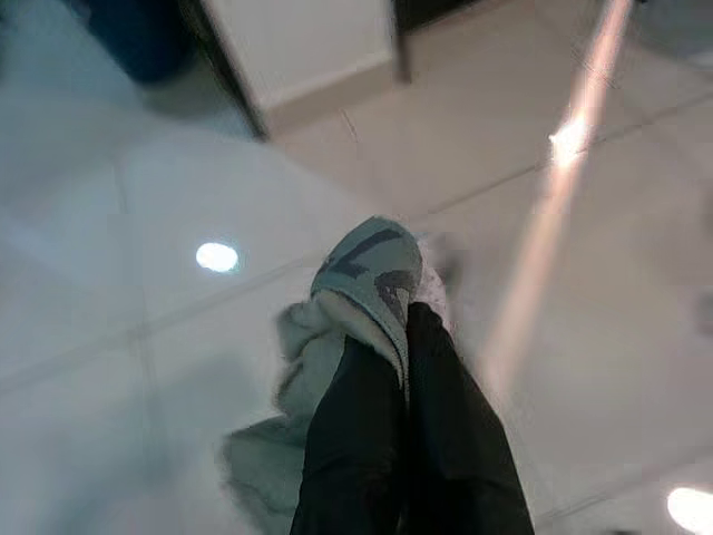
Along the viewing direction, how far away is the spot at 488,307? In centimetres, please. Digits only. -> 80.5
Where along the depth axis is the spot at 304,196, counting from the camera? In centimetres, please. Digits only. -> 93.4
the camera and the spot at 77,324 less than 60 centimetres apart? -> No.
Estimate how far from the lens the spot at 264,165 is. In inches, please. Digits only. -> 38.7
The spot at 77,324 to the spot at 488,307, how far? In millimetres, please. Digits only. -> 788
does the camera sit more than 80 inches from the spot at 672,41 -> No.
